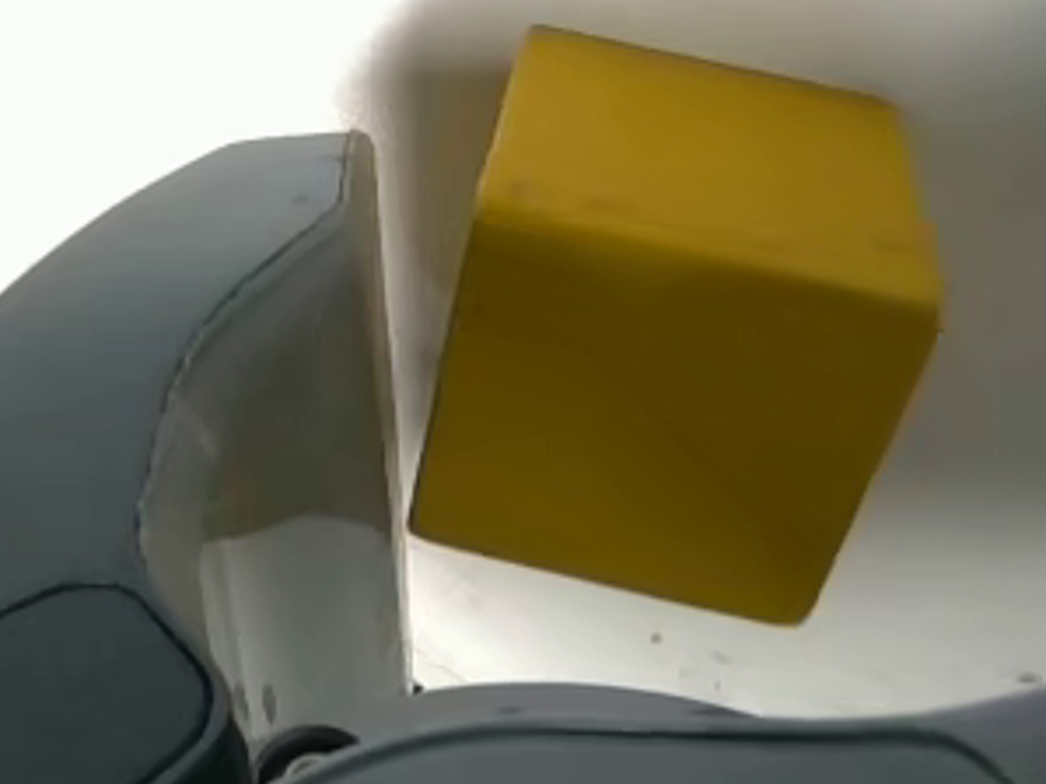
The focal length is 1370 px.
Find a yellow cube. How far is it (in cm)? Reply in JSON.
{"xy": [694, 327], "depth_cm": 11.8}
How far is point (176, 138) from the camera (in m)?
0.167
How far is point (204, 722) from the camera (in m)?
0.068
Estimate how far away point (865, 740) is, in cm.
6.0
